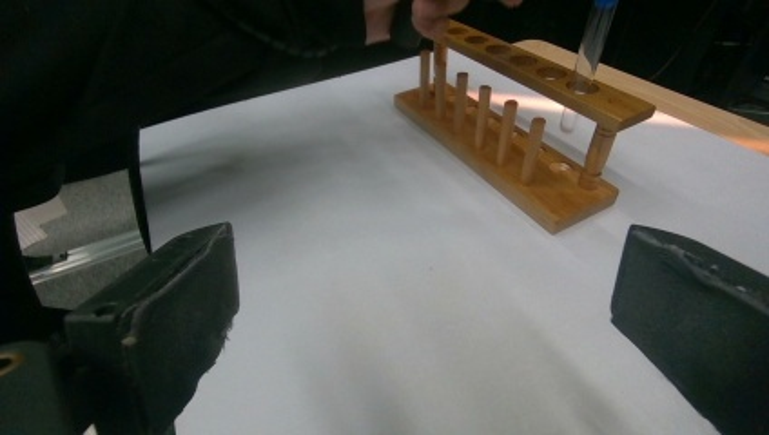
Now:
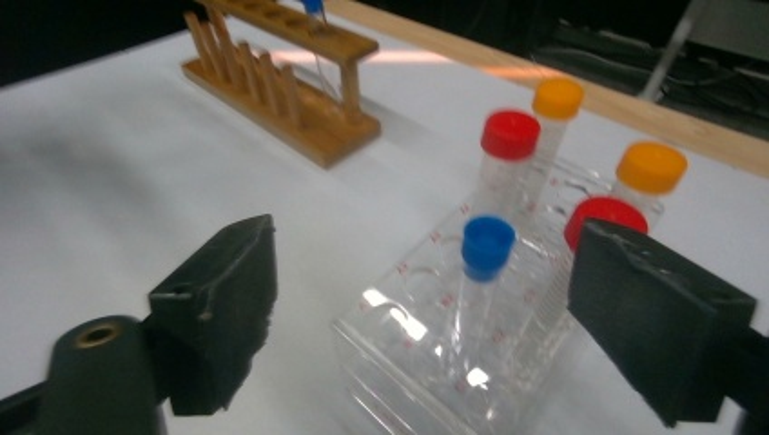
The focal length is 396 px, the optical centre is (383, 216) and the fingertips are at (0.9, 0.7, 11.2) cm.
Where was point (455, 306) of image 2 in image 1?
out of view
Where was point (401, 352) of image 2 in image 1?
out of view
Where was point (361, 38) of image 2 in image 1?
[638, 101]
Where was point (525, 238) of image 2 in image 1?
out of view
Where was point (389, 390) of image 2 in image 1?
out of view
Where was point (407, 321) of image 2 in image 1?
out of view
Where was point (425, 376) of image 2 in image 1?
out of view
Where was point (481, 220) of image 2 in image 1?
out of view
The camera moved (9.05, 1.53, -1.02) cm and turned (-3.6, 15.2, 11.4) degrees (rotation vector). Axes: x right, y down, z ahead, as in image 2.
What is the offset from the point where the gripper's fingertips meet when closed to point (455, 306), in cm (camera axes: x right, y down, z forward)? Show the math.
In image 1: out of view, so can't triangulate
Depth ≈ 16.2 cm
Right of the camera = (x - centre x) × depth / focal length = (455 - 383) × 16.2 / 396 = 2.9 cm
Down from the camera = (y - centre y) × depth / focal length = (306 - 216) × 16.2 / 396 = 3.7 cm
Offset = (right, down, depth) - fingertips = (2.9, 3.7, 16.2) - (0.9, 0.7, 11.2) = (2.0, 3.0, 5.0) cm
Would closing now pinch that exact spot? no
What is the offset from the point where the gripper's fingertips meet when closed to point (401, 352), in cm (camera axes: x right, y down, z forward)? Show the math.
In image 1: out of view, so can't triangulate
Depth ≈ 14.7 cm
Right of the camera = (x - centre x) × depth / focal length = (401 - 383) × 14.7 / 396 = 0.7 cm
Down from the camera = (y - centre y) × depth / focal length = (352 - 216) × 14.7 / 396 = 5.0 cm
Offset = (right, down, depth) - fingertips = (0.7, 5.0, 14.7) - (0.9, 0.7, 11.2) = (-0.2, 4.3, 3.5) cm
Would closing now pinch that exact spot? no
